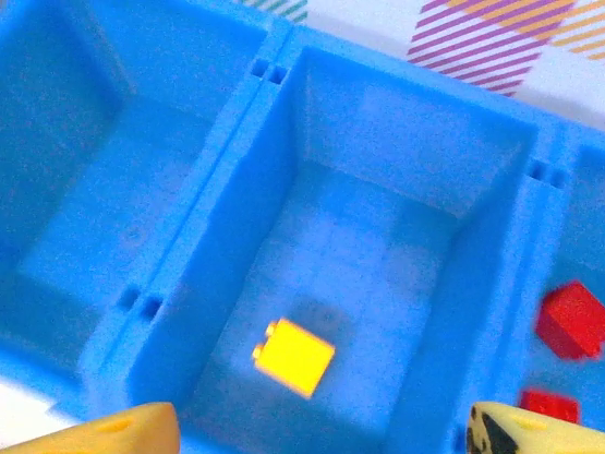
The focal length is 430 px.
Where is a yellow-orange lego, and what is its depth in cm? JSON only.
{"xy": [294, 357], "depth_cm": 25.5}
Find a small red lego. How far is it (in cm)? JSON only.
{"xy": [573, 324], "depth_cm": 27.0}
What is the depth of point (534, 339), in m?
0.29
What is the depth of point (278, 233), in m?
0.31
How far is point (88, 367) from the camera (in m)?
0.18
